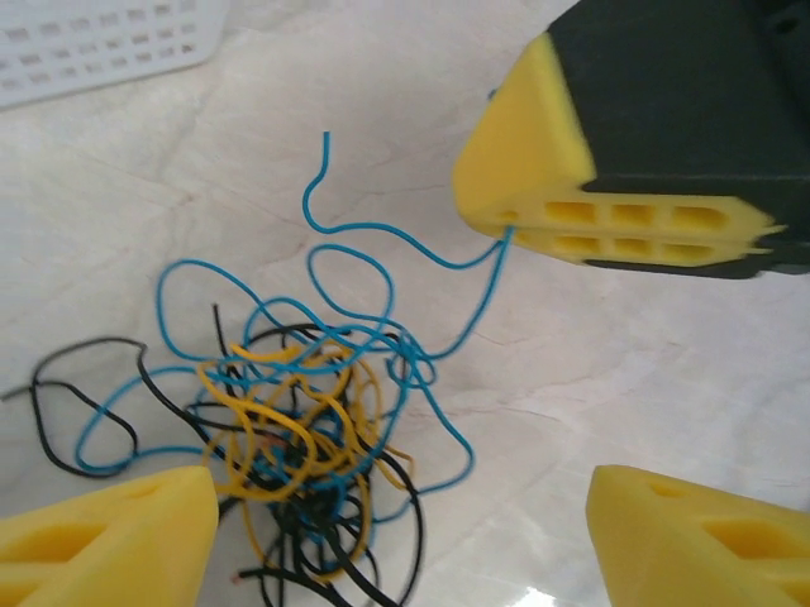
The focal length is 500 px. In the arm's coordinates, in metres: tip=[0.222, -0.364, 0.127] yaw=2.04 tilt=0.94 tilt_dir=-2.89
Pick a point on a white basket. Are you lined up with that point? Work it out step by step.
White basket: pixel (60, 44)
Going straight down, the gripper lands at: (326, 517)
Gap right in the picture ≈ -0.118 m
Gap up in the picture ≈ 0.167 m
Picture right, in the arm's axes = (cos(yaw), sin(yaw)) = (cos(2.04), sin(2.04)) = (-0.452, 0.892)
Picture up, in the arm's axes = (-sin(yaw), cos(yaw)) = (-0.892, -0.452)
Move = gap right · picture right + gap up · picture up = -0.118 · (-0.452, 0.892) + 0.167 · (-0.892, -0.452) = (-0.096, -0.181) m
New position = tip + move = (0.222, -0.364) + (-0.096, -0.181) = (0.126, -0.545) m
Distance to move = √((-0.096)² + (-0.181)²) = 0.205 m
Lined up (within 0.02 m)? 0.205 ≥ 0.02, so no
